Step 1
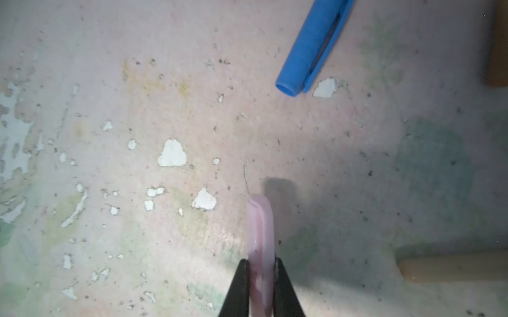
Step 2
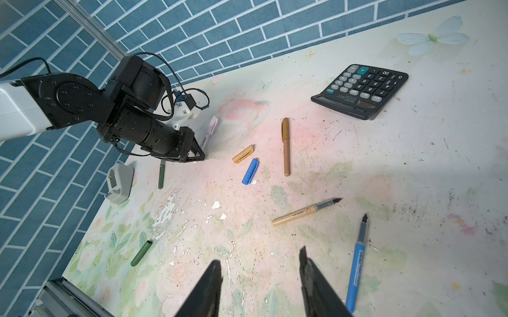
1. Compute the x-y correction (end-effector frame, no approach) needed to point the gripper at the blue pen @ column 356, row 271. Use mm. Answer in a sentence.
The offset is 132mm to the right and 138mm down.
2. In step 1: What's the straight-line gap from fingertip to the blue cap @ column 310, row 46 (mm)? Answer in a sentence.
It measures 108mm.
